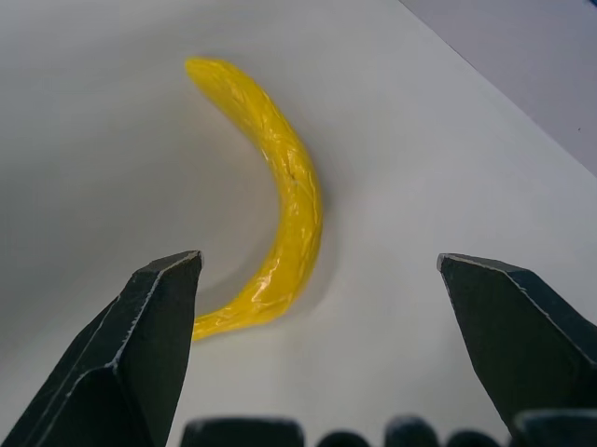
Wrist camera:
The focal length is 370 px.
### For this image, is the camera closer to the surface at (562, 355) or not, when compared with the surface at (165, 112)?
Yep

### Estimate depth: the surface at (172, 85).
Close to 0.20 metres.

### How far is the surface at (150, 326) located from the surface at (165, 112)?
Close to 0.16 metres.

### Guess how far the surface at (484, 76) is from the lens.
It's about 0.26 metres away.

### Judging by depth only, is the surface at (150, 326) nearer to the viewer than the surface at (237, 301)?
Yep

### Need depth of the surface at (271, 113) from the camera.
Somewhere near 0.18 metres.

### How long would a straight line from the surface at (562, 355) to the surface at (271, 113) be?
That's roughly 0.16 metres.

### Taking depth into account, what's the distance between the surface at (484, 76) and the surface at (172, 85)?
0.21 metres or so.

